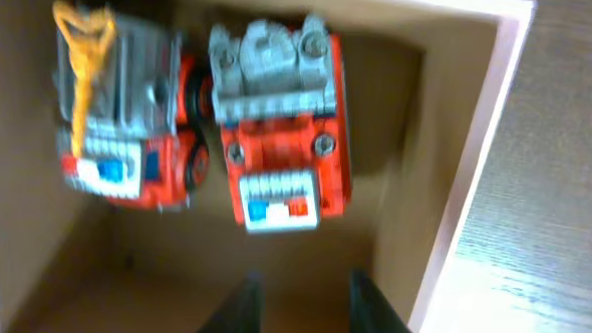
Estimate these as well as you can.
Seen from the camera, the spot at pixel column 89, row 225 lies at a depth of 20.1 cm.
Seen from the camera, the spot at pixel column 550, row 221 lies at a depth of 21.2 cm.
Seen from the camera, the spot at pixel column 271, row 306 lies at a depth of 22.2 cm.
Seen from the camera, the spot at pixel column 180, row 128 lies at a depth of 17.0 cm.
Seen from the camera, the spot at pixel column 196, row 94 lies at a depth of 17.2 cm.
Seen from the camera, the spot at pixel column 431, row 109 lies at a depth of 15.8 cm.
